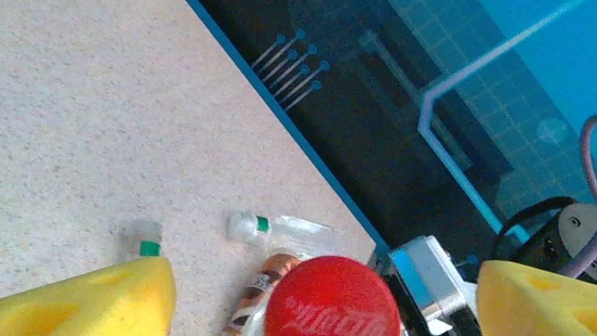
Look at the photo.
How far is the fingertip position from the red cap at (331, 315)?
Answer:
0.008 metres
